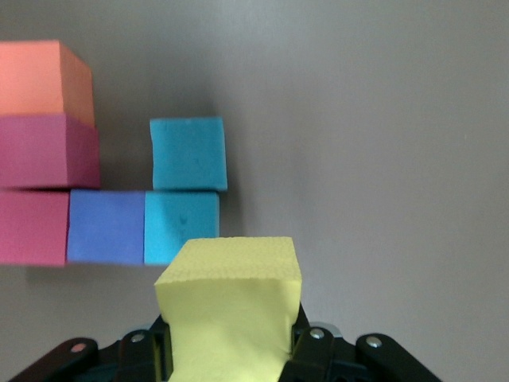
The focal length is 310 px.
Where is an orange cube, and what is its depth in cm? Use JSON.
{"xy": [44, 79], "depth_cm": 25.1}
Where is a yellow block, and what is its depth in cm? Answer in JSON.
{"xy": [228, 290], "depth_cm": 12.1}
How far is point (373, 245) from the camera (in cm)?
32.2
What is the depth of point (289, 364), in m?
0.090
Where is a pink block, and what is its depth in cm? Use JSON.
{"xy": [34, 216], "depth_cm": 24.5}
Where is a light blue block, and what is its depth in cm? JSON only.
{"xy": [177, 216], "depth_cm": 24.8}
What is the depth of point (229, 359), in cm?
12.6
